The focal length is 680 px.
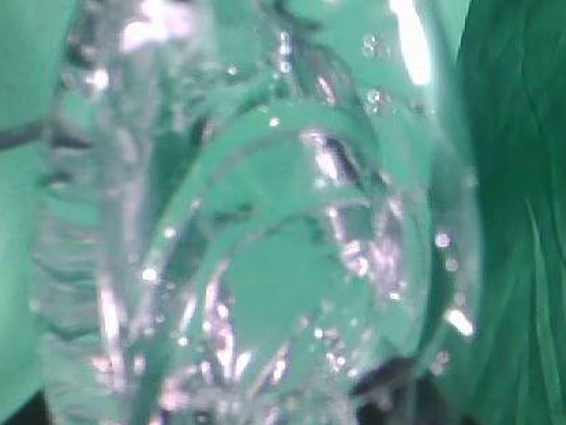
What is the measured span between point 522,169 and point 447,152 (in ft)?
0.160

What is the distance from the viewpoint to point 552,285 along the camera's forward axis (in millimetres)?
432

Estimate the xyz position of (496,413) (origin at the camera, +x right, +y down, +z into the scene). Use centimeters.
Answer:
(12.5, 11.8, 42.7)

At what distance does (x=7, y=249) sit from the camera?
175 millimetres

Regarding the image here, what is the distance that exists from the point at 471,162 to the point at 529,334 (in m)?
0.117

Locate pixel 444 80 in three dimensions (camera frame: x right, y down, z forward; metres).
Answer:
(0.108, -0.088, 0.458)

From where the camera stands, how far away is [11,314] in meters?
0.177

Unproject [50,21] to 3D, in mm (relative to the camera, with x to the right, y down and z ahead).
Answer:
(-65, -54, 184)

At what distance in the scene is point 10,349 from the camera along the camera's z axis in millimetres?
177

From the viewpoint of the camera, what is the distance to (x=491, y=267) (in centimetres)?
45.0

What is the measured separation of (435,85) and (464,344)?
16.6cm

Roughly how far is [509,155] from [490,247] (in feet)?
0.211

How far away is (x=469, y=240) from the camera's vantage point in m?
0.455

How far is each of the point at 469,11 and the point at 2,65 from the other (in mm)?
420

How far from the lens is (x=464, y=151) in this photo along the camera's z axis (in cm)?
47.2

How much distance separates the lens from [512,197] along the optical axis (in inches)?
18.00

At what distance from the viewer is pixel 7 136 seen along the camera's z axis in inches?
6.85
